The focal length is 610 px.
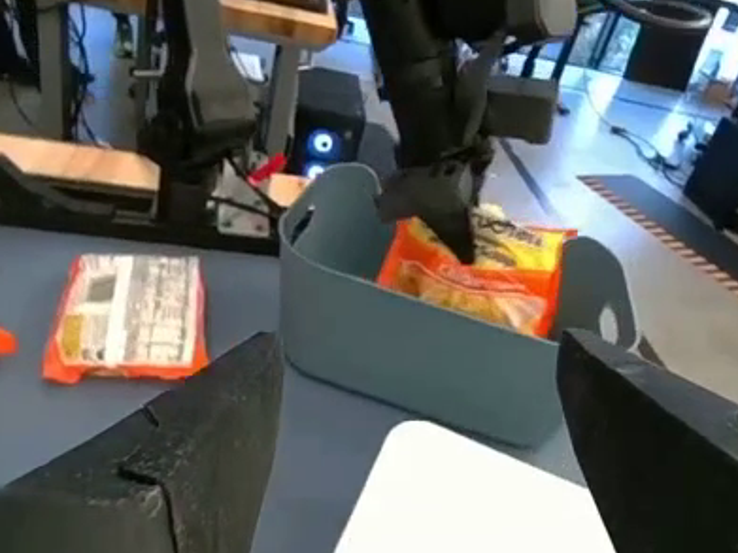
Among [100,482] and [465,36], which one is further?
[465,36]

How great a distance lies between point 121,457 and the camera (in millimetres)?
65

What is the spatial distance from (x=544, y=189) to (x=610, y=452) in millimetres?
3026

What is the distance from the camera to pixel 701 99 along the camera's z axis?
4590 millimetres

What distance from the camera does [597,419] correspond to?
91 mm

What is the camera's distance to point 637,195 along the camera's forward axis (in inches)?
124.41

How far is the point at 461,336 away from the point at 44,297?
13.23 inches

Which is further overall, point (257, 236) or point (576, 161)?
point (576, 161)

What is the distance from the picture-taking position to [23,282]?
1.679 feet

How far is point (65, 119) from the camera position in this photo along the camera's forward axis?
1534 mm

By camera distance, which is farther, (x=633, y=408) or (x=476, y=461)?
(x=476, y=461)

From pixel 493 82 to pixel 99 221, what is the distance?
38.7 cm

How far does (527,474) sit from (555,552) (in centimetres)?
4.4

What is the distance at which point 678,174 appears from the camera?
349.2 centimetres

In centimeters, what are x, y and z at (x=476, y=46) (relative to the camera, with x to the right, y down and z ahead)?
(6.7, -14.2, 37.5)

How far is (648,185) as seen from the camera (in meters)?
3.324

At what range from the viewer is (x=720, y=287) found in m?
2.539

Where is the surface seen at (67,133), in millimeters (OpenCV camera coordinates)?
(-755, -360, 1542)

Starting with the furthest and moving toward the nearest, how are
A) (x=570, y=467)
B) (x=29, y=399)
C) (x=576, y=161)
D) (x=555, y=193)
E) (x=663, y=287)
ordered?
(x=576, y=161)
(x=555, y=193)
(x=663, y=287)
(x=570, y=467)
(x=29, y=399)

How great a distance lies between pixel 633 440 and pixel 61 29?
1.648 metres

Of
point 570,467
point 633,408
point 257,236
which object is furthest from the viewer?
point 257,236

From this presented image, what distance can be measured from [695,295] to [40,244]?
248.5 centimetres

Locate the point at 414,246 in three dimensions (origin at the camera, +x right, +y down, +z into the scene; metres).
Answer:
(0.034, -0.023, 0.460)
